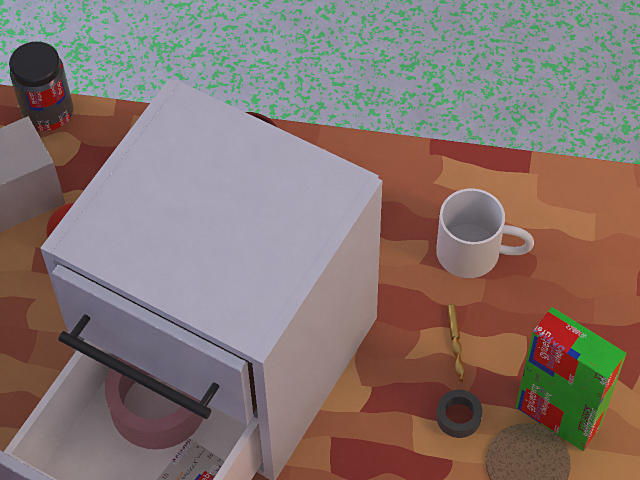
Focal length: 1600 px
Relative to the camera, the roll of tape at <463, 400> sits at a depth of 176 cm.
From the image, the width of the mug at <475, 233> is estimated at 9 cm.
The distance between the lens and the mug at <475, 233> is 187 cm.
